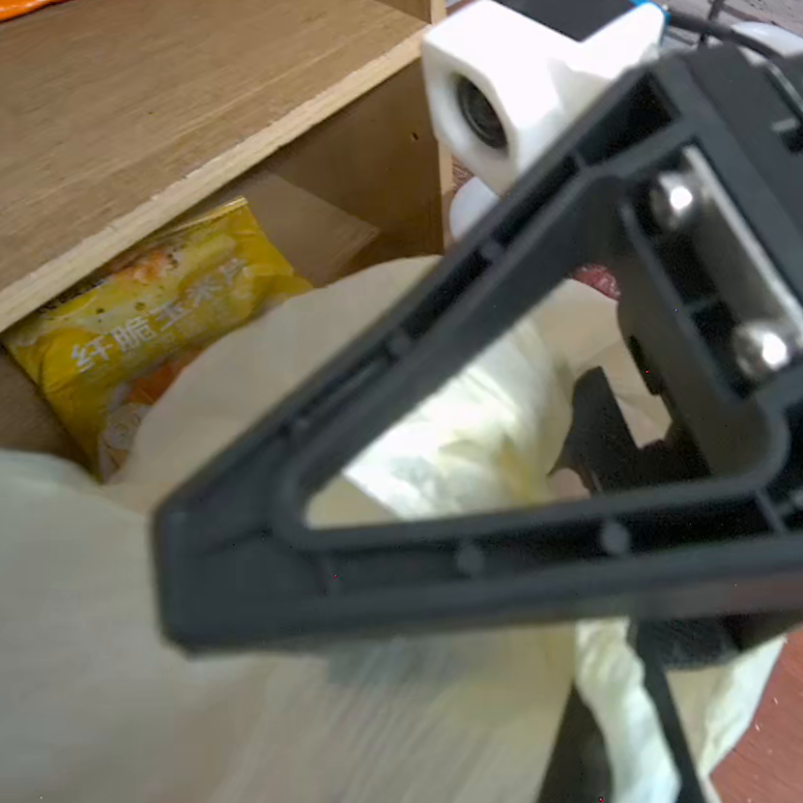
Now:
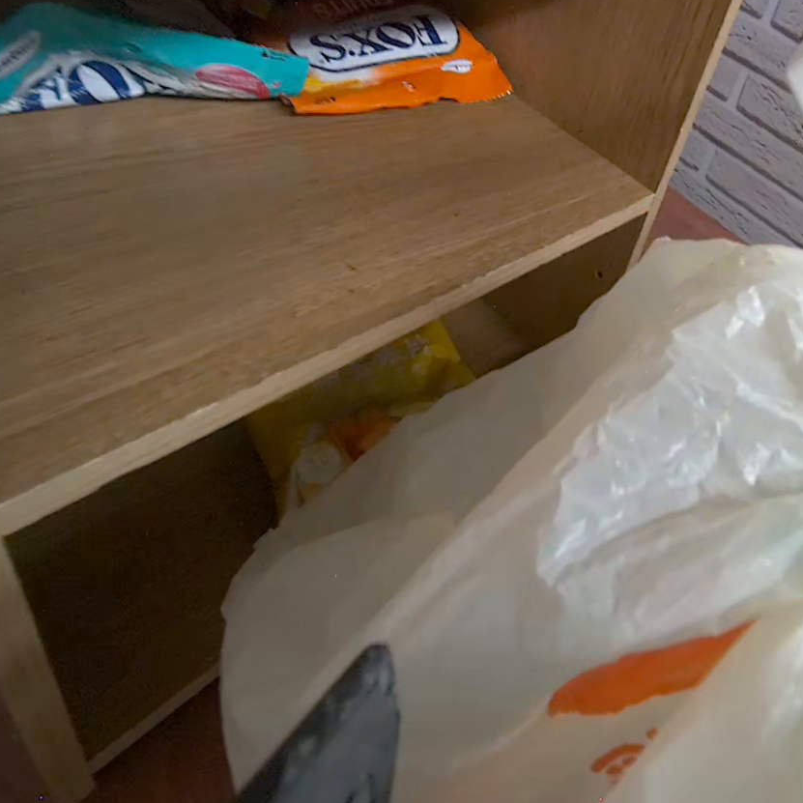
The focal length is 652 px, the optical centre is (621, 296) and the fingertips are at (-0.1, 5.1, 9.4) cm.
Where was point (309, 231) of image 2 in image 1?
out of view
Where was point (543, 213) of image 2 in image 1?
[274, 82]
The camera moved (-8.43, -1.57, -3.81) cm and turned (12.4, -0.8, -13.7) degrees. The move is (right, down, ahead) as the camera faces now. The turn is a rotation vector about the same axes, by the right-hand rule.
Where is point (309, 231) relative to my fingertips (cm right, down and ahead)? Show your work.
Match in image 1: out of view, so can't triangulate
Depth ≈ 25.8 cm
Right of the camera ≈ -12.3 cm
Down from the camera ≈ -2.4 cm
From the fingertips = (right, down, depth) - fingertips = (-12.3, -2.4, 25.8) - (-0.1, 5.1, 9.4) = (-12.2, -7.5, 16.4) cm
If I closed now, would that point be between the fingertips? no
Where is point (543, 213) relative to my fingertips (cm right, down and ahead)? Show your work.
Match in image 1: (274, 82)
Lens distortion: small
With the camera's turn undone = (274, 82) rotated by (-12.4, 0.8, 13.7) degrees = (345, 161)
Shift in x = 345 - 543 = -198 px
Pixels from centre = 345 - 621 = -276 px
Depth = (focal length × move right - pixels from centre × move ahead) / shift = (652 × (-8.43) - (-276) × (-3.81)) / (-198) = (-5496.36 - 1051.56) / (-198) = -6547.92 / (-198) = 33.1 cm
Right of the camera ≈ -4.0 cm
Down from the camera ≈ -4.0 cm
From the fingertips = (right, down, depth) - fingertips = (-4.0, -4.0, 33.1) - (-0.1, 5.1, 9.4) = (-3.9, -9.1, 23.7) cm
If I closed now, would that point be between the fingertips? no
